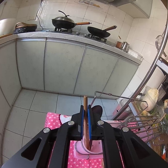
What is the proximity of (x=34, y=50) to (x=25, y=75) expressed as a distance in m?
0.35

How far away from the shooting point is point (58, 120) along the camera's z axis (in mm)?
303

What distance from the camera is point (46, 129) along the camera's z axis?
6.3 cm

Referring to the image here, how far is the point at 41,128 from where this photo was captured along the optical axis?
62.3 centimetres

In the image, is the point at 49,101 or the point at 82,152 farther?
the point at 49,101

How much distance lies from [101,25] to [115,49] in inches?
25.76

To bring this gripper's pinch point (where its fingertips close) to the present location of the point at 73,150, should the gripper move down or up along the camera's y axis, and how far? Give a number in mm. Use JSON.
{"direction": "down", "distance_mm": 213}

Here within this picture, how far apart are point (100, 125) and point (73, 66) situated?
798mm

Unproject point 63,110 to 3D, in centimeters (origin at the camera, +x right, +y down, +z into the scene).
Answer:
(-25.1, 31.8, 89.4)

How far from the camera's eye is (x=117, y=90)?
1135 millimetres

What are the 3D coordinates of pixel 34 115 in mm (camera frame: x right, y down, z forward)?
(-556, 342, 705)

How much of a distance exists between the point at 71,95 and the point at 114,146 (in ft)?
3.56

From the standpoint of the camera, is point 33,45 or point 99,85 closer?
point 33,45

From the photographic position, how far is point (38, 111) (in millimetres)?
768

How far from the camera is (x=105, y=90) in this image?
3.629ft

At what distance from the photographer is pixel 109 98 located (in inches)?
49.88

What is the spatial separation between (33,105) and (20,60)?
1.836ft

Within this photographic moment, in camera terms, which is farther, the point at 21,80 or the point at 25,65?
the point at 21,80

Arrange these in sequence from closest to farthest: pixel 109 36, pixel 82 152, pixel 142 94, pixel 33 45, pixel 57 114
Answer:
pixel 82 152
pixel 57 114
pixel 142 94
pixel 33 45
pixel 109 36

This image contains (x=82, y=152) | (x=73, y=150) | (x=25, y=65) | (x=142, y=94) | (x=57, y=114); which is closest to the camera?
(x=82, y=152)

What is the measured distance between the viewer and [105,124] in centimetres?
7.4

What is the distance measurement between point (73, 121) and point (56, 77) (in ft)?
2.85

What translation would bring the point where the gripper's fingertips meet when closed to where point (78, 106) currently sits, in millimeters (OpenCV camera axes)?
(-79, 252, 887)

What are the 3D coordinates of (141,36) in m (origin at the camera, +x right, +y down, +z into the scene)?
(0.864, -0.748, 0.810)

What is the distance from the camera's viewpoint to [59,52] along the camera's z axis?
710 millimetres

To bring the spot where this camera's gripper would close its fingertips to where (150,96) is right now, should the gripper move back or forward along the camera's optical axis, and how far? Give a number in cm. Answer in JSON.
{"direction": "forward", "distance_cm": 27.1}

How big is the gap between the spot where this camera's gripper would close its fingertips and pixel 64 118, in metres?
0.24
